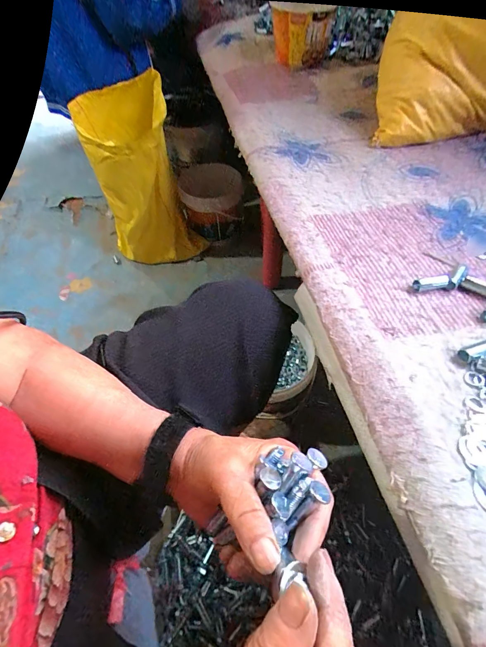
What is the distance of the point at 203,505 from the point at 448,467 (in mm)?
174

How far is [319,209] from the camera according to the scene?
16.99 inches

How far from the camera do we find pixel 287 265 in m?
1.02

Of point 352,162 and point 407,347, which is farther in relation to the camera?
point 352,162

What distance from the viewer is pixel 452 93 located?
42.9cm

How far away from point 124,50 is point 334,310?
963 millimetres

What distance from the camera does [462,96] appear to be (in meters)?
0.44

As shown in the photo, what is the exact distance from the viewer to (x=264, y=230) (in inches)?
40.27

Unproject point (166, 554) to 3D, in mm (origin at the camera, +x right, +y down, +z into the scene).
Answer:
(-138, 416, 584)

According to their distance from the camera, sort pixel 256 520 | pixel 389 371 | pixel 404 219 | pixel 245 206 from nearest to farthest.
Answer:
pixel 256 520, pixel 389 371, pixel 404 219, pixel 245 206

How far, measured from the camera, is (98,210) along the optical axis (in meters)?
1.23

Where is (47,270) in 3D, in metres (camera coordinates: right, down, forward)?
(-0.659, -0.180, 1.096)

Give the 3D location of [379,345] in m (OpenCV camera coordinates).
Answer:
(0.123, 0.020, 0.293)

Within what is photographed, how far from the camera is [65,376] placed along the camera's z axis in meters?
0.28

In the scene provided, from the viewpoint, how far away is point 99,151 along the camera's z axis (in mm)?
811

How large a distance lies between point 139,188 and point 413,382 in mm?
874

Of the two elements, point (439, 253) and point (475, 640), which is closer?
point (475, 640)

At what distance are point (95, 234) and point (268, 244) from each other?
0.63 metres

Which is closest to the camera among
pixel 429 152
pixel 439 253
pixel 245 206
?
pixel 439 253

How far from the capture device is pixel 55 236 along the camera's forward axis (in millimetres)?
1195

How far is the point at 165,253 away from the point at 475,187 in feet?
2.81

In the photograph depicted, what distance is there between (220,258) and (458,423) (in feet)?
2.97

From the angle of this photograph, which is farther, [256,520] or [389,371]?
[389,371]
